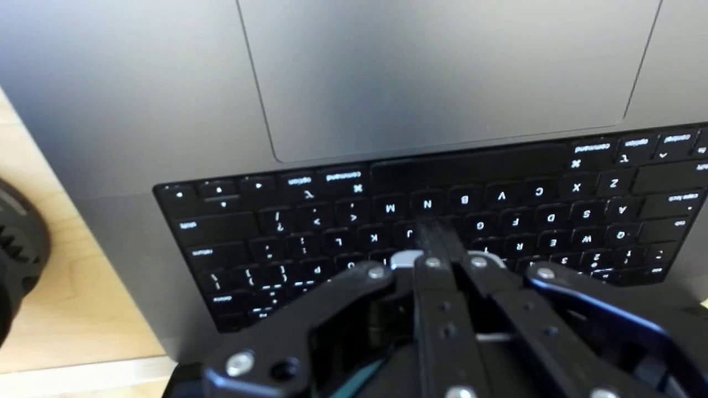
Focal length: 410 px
Let me know the length of the long space bar at (495,165).
1: 9.5 cm
2: 15.8 cm
3: 5.7 cm
4: 3.4 cm
1: 9.5 cm
At what distance from the camera does the long space bar at (495,165) appear?
1: 19.6 cm
2: 2.9 cm
3: 10.3 cm
4: 5.4 cm
1: 19.6 cm
Please tell me the depth of the large trackpad at (389,75) as seen from the camera.
1: 35.9 cm
2: 16.7 cm
2: 16.7 cm
